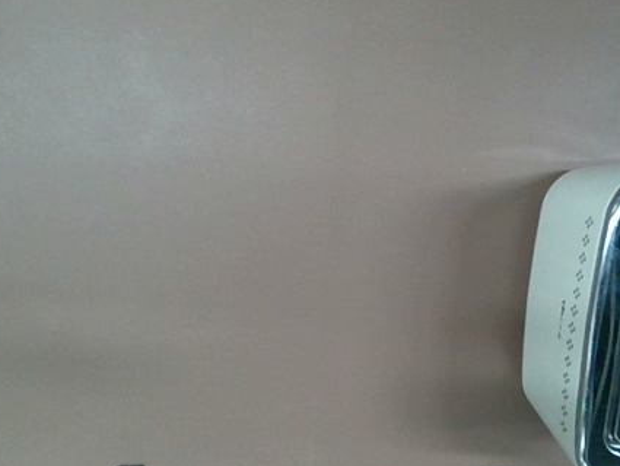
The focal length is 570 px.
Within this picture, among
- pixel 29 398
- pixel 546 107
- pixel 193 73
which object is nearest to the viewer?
pixel 546 107

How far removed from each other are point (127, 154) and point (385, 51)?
271 millimetres

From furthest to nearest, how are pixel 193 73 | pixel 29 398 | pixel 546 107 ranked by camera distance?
pixel 29 398 > pixel 193 73 > pixel 546 107

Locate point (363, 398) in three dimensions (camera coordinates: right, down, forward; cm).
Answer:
(5.6, 17.2, 57.4)

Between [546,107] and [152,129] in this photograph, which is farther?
[152,129]

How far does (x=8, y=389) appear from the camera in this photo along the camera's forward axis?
0.61 meters

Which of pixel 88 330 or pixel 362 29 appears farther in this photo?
pixel 88 330

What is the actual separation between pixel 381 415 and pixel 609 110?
37.6 centimetres

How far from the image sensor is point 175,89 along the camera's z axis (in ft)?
1.87

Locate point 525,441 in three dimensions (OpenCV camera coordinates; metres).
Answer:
(0.226, 0.218, 0.559)

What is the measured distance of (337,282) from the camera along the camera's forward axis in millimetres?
567

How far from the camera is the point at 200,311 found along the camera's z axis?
58.5cm

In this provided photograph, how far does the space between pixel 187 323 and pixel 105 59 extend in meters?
0.27

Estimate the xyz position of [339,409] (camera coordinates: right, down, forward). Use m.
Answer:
(0.031, 0.185, 0.578)

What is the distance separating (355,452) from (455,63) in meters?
0.40

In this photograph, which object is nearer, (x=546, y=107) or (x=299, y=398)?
(x=546, y=107)

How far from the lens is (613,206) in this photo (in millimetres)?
364

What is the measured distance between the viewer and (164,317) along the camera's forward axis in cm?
58.9

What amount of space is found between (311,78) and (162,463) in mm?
430

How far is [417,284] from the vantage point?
55.9cm

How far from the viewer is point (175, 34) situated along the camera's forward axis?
56.5 centimetres

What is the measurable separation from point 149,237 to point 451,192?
30.5 centimetres

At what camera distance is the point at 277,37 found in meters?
0.56
